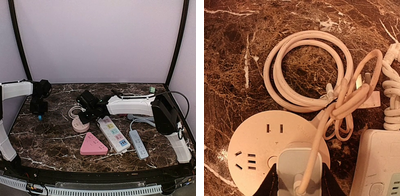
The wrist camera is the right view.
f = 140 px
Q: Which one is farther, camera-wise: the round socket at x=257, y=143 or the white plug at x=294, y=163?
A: round socket
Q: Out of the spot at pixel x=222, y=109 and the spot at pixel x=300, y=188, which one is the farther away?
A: spot at pixel x=222, y=109
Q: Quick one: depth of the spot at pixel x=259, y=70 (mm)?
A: 169
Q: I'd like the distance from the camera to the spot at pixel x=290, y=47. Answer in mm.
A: 167
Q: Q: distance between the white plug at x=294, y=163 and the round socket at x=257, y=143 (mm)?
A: 56
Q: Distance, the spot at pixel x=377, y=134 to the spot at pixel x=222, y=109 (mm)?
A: 180
